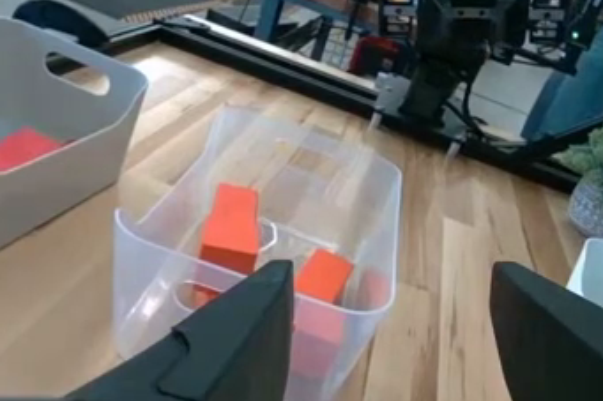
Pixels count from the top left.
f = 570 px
* **the block at (25, 143) approach depth from the gripper tips:** 257 mm.
* **TCP lateral offset to the block at (25, 143):** 221 mm left.
